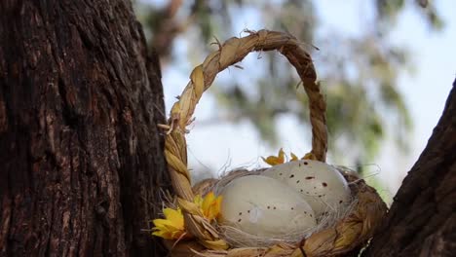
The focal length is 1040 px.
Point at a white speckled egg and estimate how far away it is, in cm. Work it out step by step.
Location: (264, 207)
Opposite edges: (223, 198), (315, 219)
Apparent span = √((315 − 223)² + (219 − 198)²) = 94 px
Actual span ≈ 4.0 cm
Depth = focal length × actual span ÷ apparent span = 1040 × 4.0 ÷ 94 = 44.3 cm
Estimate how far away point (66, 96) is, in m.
0.432
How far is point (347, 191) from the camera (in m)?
0.475
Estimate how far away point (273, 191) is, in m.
0.449
